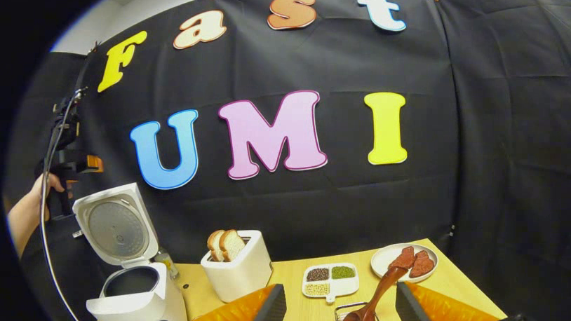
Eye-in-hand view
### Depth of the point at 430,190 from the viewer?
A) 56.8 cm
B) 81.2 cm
B

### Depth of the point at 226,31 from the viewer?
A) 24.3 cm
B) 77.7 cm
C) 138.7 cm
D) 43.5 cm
B

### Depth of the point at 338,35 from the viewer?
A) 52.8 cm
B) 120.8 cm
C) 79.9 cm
C

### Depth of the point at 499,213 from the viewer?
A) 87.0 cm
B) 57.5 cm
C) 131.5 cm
B

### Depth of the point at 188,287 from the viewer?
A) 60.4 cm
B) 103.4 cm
A

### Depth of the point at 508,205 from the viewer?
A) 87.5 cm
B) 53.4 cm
B

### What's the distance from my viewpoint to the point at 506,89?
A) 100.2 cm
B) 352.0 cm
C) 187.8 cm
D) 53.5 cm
D

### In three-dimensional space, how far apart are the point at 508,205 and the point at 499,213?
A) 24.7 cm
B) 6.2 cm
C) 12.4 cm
B

